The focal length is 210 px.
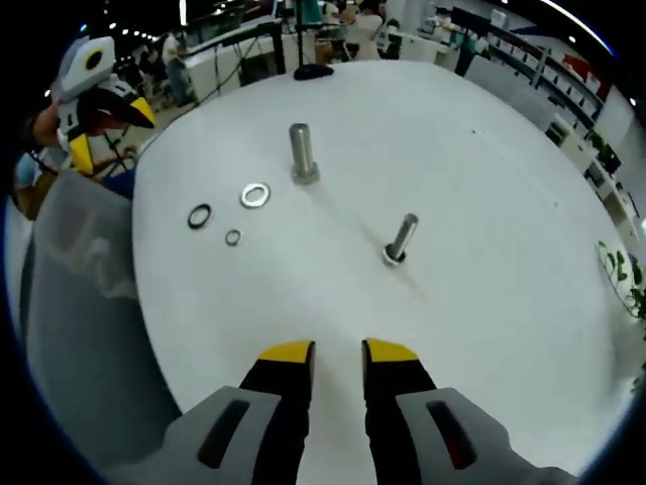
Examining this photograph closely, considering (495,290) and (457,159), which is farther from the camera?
(457,159)

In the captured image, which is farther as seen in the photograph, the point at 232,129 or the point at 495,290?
the point at 232,129

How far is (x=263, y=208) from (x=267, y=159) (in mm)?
83

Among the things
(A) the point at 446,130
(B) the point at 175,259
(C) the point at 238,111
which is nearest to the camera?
(B) the point at 175,259

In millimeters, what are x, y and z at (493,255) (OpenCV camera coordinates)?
(174, 8, 182)

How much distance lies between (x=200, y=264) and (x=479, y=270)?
276 millimetres

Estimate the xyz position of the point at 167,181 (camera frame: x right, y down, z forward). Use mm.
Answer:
(-249, -100, 246)

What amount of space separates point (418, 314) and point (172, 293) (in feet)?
0.752

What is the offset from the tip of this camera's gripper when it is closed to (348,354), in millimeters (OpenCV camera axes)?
(10, 18, 20)

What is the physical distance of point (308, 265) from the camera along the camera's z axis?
181mm

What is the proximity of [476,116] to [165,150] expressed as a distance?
687 mm

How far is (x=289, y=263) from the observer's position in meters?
0.182

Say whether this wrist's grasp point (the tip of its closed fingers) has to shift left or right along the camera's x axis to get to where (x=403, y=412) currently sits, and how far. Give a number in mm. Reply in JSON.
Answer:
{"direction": "right", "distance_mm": 19}

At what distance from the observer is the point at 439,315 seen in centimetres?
15.7

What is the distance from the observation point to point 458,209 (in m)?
0.210

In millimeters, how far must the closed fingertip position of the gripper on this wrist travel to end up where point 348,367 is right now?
33

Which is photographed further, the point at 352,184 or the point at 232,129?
the point at 232,129

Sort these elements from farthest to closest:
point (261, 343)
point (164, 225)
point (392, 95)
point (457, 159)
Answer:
point (392, 95), point (457, 159), point (164, 225), point (261, 343)

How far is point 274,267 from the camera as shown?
0.181 metres

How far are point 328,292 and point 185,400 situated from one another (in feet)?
0.553

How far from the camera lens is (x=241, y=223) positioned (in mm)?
203

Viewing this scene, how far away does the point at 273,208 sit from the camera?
21.1 cm

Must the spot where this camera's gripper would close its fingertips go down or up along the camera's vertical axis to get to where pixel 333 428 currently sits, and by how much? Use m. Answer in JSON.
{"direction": "down", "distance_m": 0.073}

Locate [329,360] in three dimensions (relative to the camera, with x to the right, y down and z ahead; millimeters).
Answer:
(-1, 84, 144)

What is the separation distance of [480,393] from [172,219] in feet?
1.228

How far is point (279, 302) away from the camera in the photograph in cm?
16.6

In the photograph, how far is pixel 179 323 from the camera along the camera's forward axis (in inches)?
6.04
